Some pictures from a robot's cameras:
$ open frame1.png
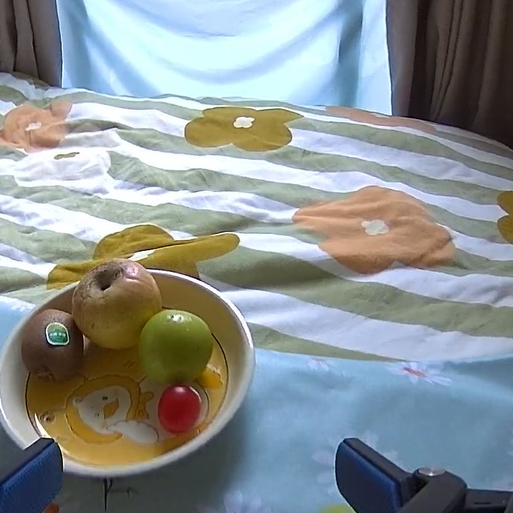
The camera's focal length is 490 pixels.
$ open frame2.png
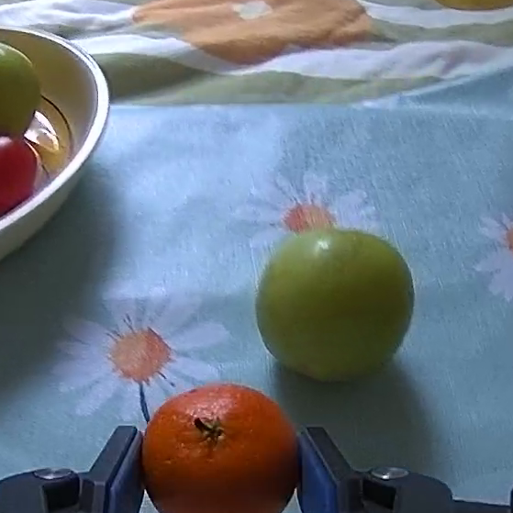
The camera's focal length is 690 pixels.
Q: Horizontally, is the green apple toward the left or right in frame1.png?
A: Left
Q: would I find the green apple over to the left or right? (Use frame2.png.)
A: Right
